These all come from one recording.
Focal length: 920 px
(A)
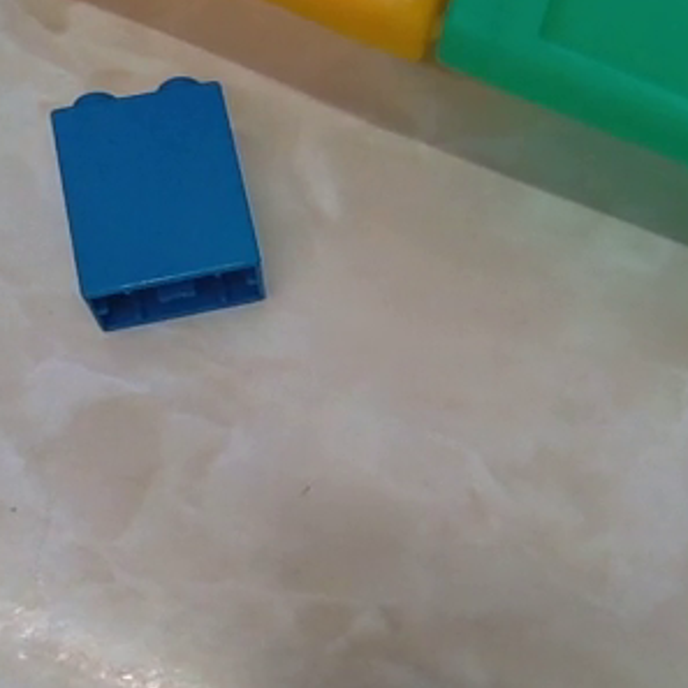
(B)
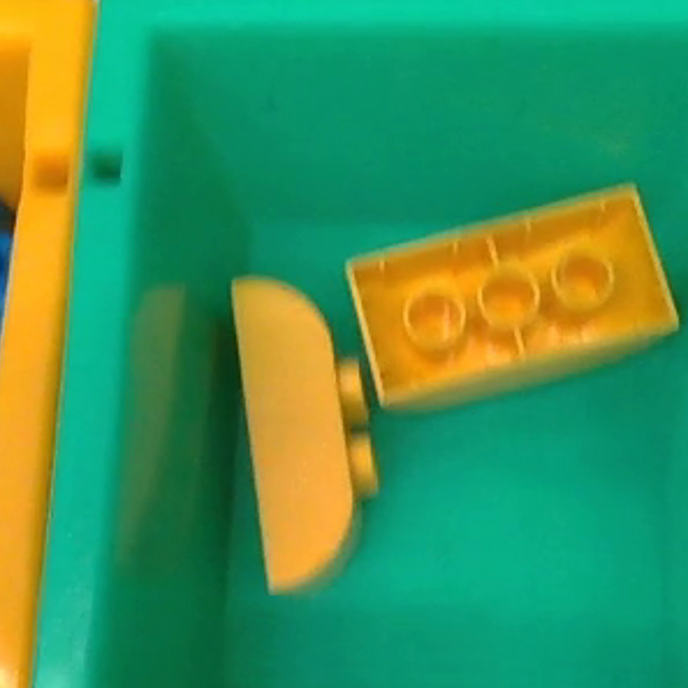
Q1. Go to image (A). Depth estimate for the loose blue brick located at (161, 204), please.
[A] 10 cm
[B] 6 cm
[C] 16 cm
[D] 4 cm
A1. [C] 16 cm

